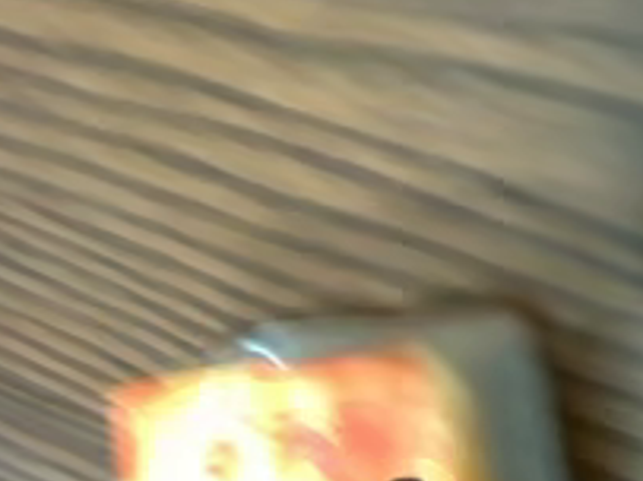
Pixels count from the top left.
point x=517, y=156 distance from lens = 13.0 cm
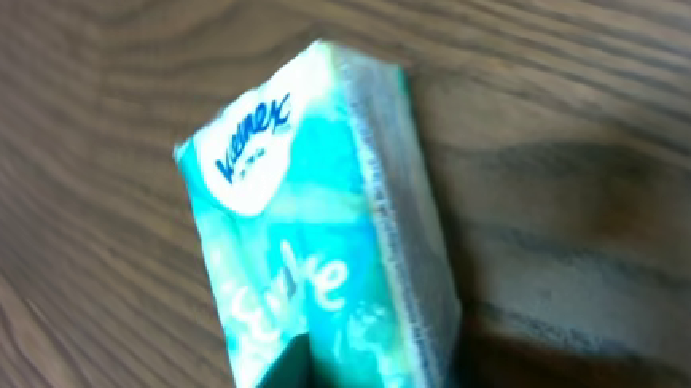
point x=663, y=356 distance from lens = 8.5 cm
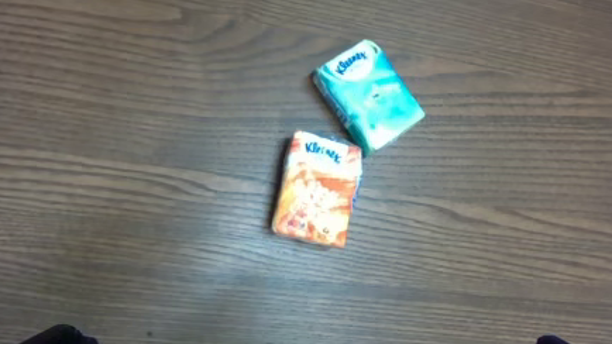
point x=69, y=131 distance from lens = 31.8 cm
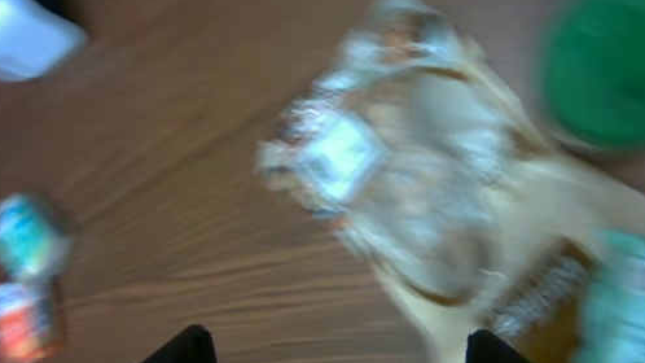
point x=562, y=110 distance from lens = 16.1 cm
